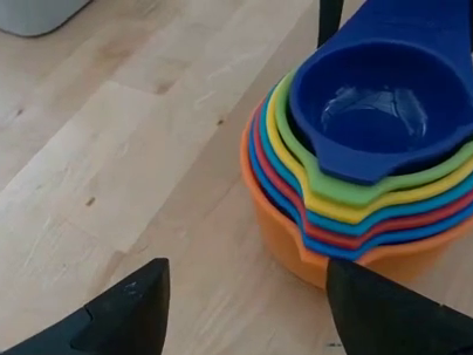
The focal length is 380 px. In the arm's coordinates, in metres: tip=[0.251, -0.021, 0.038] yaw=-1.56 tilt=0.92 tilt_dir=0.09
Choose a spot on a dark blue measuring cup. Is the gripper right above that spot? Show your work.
Dark blue measuring cup: at (390, 104)
Where the gripper would land: (253, 330)
Error right in the image ≈ 0.050 m
Error up in the image ≈ 0.056 m
Image right, in the arm's axes = (cos(yaw), sin(yaw)) = (cos(-1.56), sin(-1.56)) = (0.011, -1.000)
Image up, in the arm's axes = (-sin(yaw), cos(yaw)) = (1.000, 0.011)
Move = error right × image right + error up × image up = 0.050 × (0.011, -1.000) + 0.056 × (1.000, 0.011) = (0.057, -0.049) m
New position = tip + move = (0.251, -0.021) + (0.057, -0.049) = (0.308, -0.070) m
Distance to move = √(0.057² + (-0.049)²) = 0.075 m
Lined up (within 0.02 m)? 0.075 ≥ 0.02, so no
